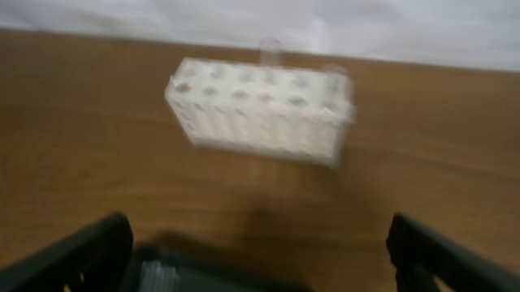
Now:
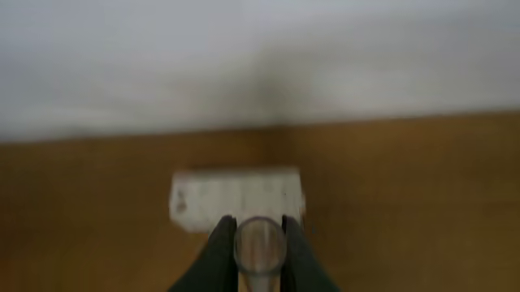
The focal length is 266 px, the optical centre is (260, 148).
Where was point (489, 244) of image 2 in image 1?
out of view
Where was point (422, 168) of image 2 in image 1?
[502, 150]
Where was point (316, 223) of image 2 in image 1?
[342, 184]
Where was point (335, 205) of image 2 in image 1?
[371, 169]
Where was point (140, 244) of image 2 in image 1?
[126, 162]
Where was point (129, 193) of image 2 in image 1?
[134, 112]
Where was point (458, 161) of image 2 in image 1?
out of view
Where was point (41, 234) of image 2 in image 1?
[34, 132]
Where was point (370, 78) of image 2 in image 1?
[445, 23]
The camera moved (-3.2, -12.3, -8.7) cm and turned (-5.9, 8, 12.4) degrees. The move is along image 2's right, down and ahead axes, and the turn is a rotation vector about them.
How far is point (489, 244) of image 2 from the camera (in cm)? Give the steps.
Match in image 1: out of view, so can't triangulate
Estimated depth ≈ 37.8 cm
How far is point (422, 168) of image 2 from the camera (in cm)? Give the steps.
Match in image 1: (502, 150)
Lens distortion: small
Corrected for the turn = (502, 150) rotated by (5.9, -8, -12.4) degrees = (437, 80)
Disparity in y = 80 − 168 = -88 px
Pixels from centre = 80 − 148 = -68 px
Depth = (focal length × move down − pixels from centre × move ahead) ÷ disparity = (266 × (-12.3) − (-68) × (-8.7)) ÷ (-88) = (-3271.8 − 591.6) ÷ (-88) = -3863.4 ÷ (-88) = 43.9 cm
